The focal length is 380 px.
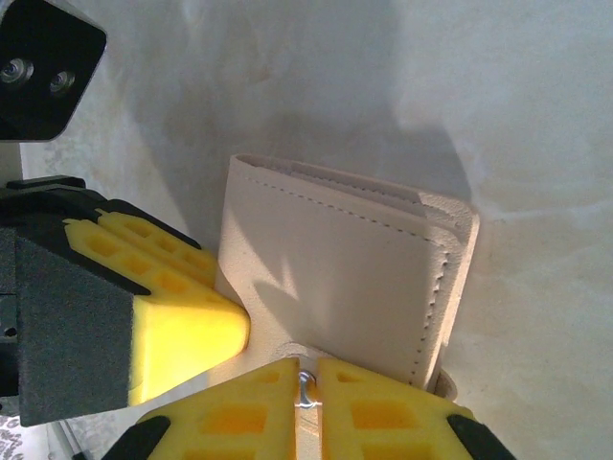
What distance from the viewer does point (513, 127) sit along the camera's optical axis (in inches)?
2.99

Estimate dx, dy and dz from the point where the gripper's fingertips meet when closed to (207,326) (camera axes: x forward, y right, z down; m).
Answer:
(0.020, -0.030, -0.008)

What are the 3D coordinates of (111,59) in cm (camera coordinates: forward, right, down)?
(22.9, -12.0, -10.7)

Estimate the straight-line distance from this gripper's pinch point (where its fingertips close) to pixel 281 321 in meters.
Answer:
0.020

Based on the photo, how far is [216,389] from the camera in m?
0.074

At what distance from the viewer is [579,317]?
0.234ft

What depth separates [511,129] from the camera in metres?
0.076

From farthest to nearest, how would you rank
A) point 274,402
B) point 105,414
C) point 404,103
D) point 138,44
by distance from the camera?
point 105,414 → point 138,44 → point 404,103 → point 274,402

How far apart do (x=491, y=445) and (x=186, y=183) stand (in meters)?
0.158

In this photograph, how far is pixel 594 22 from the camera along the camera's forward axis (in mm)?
65

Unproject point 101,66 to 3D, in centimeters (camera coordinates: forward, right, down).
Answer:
(24.3, -13.4, -10.9)

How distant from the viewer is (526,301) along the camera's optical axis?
7.8 cm

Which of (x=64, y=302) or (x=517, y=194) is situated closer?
(x=517, y=194)

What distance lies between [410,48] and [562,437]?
0.299 ft

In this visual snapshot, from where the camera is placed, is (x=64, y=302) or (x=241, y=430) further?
(x=64, y=302)

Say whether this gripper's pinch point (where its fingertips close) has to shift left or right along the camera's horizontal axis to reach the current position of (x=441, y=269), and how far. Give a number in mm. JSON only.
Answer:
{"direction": "right", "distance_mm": 26}

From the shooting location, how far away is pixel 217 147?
15.5 cm

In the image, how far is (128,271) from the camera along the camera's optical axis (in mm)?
109

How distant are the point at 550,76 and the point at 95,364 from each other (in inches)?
5.10

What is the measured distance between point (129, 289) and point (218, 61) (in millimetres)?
95

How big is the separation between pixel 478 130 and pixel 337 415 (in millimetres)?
64

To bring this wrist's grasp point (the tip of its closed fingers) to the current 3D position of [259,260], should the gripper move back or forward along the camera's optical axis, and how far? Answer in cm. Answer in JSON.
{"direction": "forward", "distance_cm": 1.8}

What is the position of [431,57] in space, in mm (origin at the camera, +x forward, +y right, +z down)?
(86, 29, -41)

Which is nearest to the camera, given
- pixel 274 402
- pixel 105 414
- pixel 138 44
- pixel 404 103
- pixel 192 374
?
pixel 274 402

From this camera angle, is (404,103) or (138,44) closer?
(404,103)

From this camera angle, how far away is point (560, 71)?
6.9 centimetres

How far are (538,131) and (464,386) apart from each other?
0.059m
